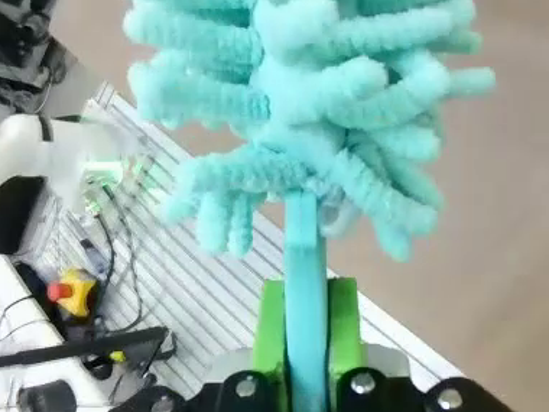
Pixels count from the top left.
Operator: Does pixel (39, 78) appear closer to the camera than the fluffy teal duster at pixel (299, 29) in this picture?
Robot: Nope
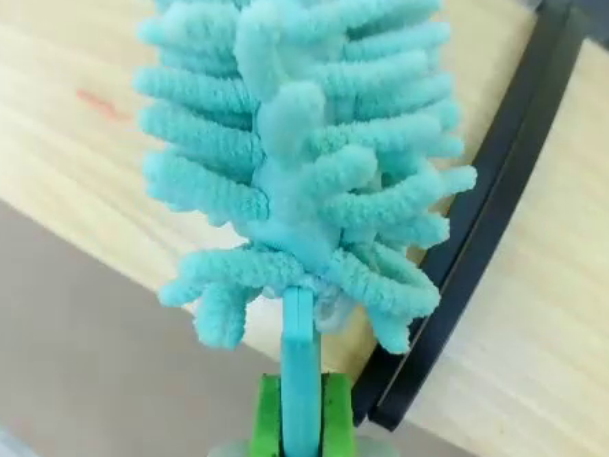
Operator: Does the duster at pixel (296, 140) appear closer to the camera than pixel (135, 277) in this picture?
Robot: Yep
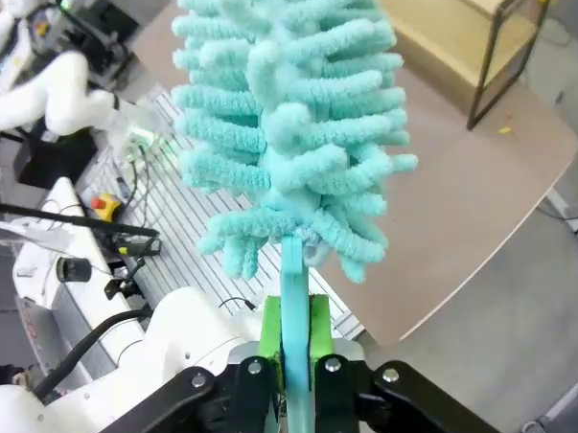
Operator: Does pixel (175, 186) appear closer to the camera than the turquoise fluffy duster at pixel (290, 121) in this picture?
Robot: Nope
